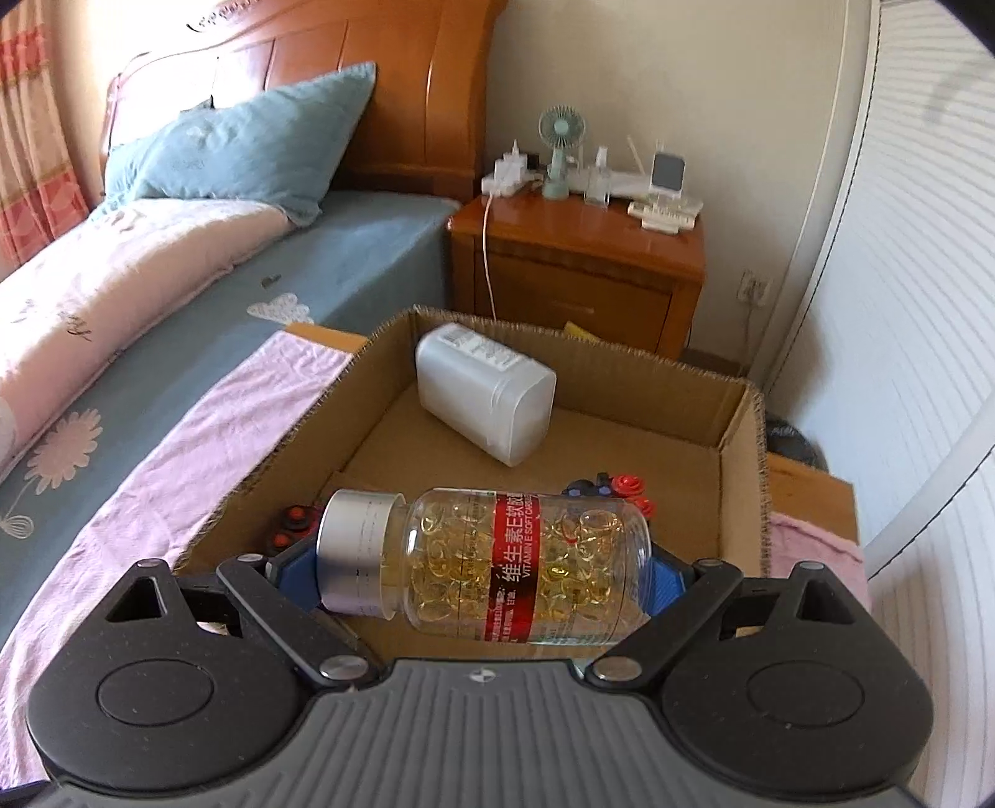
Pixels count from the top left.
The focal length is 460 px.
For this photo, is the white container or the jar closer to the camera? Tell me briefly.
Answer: The jar is nearer.
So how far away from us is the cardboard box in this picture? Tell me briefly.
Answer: The camera is 30.7 centimetres from the cardboard box.
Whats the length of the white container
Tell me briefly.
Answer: I make the white container about 9.6 centimetres.
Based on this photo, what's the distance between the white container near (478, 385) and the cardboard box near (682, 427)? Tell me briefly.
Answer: About 15.0 centimetres, straight-line.
